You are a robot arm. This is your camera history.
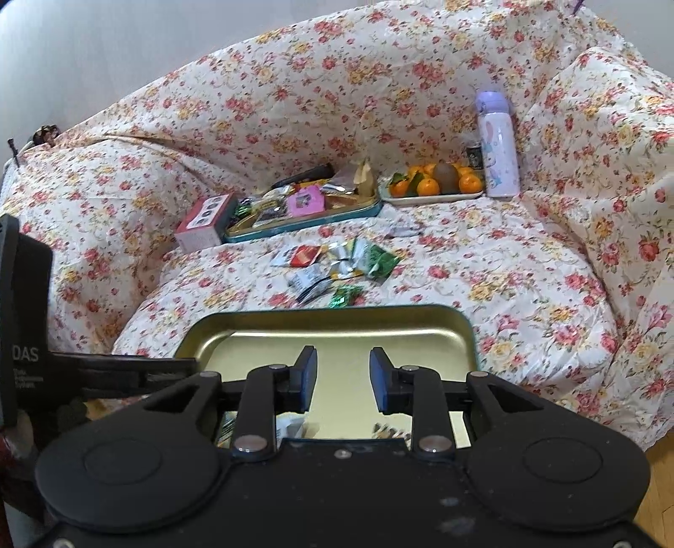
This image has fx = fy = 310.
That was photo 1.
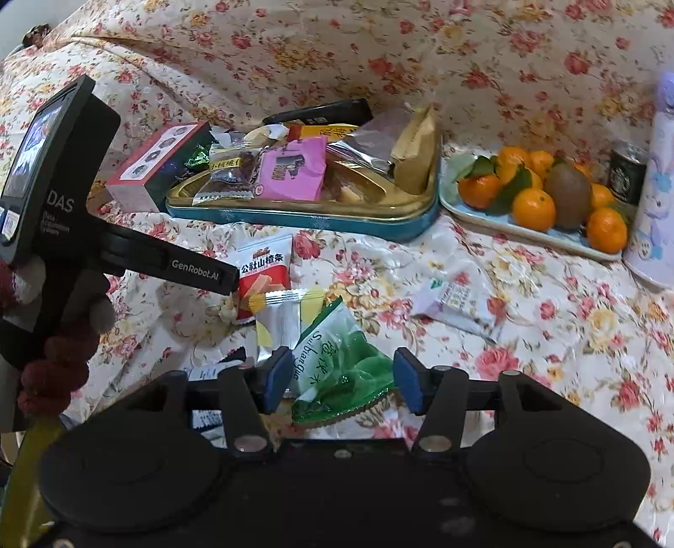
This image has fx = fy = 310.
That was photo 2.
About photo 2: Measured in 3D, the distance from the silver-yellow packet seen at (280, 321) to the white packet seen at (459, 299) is 11.7 centimeters.
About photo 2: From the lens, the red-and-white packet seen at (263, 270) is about 23.8 centimeters away.
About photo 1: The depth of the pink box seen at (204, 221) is 56.6 centimeters.
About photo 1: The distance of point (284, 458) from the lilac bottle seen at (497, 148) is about 55.7 centimeters.
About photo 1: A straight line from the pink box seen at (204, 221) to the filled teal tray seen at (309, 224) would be 21.3 centimeters long.
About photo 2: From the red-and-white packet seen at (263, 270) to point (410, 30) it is 27.6 centimeters.
